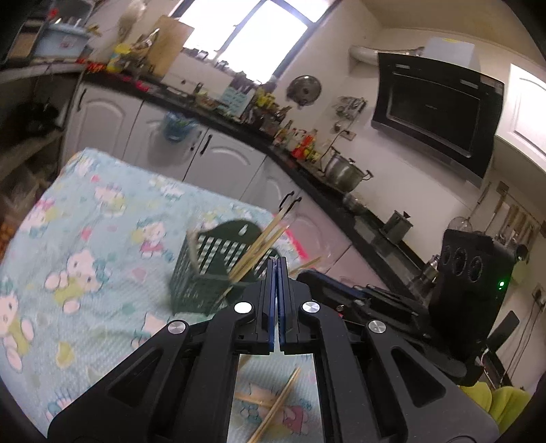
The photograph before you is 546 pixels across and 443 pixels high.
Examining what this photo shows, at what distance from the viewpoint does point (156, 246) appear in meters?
0.37

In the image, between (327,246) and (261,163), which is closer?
(327,246)

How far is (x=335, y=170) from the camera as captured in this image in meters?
1.11

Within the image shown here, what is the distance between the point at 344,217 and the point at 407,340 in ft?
2.22

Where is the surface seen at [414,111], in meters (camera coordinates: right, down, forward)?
(0.855, -0.639, 0.936)

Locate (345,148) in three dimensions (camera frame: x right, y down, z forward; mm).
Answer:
(575, -546, 1525)

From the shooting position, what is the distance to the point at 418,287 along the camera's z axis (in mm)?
629

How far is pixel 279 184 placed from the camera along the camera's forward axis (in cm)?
112.4

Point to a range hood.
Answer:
(433, 109)

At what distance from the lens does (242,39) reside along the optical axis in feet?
4.14

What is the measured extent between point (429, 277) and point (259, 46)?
1.98 meters

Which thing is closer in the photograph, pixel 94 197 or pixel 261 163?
pixel 94 197

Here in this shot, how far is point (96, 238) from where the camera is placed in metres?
0.28

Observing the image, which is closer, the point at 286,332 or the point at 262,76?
the point at 286,332

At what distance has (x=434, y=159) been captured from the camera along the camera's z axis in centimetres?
94.4

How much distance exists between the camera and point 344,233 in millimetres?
731

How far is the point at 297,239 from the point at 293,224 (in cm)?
8.0

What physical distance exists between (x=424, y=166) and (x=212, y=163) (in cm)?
128.0
